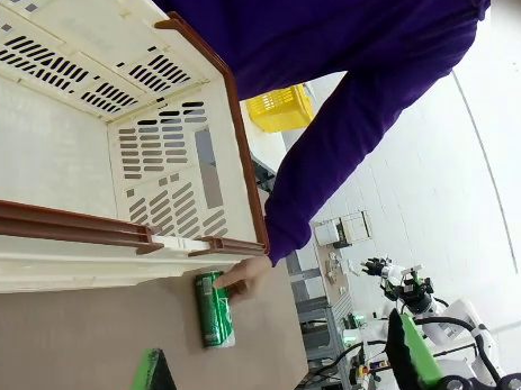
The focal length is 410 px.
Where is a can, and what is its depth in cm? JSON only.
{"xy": [213, 308], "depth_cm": 69.0}
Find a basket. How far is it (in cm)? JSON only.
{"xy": [47, 150], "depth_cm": 43.4}
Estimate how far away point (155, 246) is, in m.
0.257
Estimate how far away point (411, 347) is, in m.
0.122
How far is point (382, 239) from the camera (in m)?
4.287
